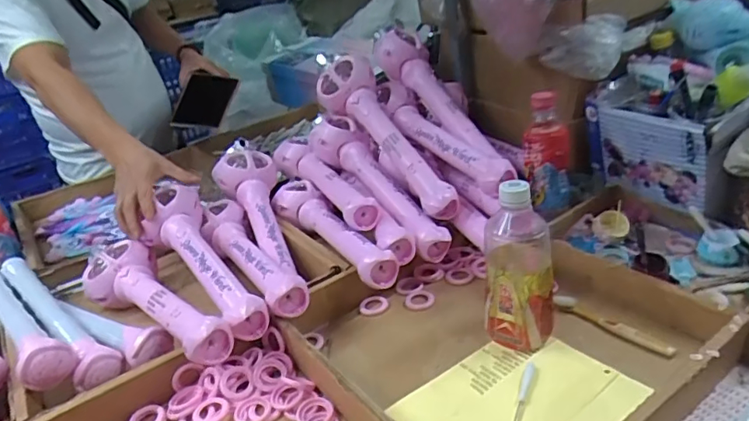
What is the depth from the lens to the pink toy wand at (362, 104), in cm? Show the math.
Edge pixels: (324, 69), (459, 208)
Physical size parallel to the image plane ≈ 30.2 cm
Size in pixels = √((459 − 324)² + (208 − 69)²) = 194 px
Focal length ≈ 530 px
Distance from the camera = focal length × physical size / size in pixels = 530 × 30.2 / 194 = 82.5 cm
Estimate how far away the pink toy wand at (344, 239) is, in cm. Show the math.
Edge pixels: (280, 187), (396, 280)
Physical size parallel to the image plane ≈ 21.6 cm
Size in pixels = √((396 − 280)² + (280 − 187)²) = 149 px
Distance from the camera = focal length × physical size / size in pixels = 530 × 21.6 / 149 = 76.8 cm
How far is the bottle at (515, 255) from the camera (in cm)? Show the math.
Edge pixels: (518, 179), (521, 352)
Physical size parallel to the image plane ≈ 18.5 cm
Size in pixels = √((521 − 518)² + (352 − 179)²) = 173 px
Distance from the camera = focal length × physical size / size in pixels = 530 × 18.5 / 173 = 56.7 cm
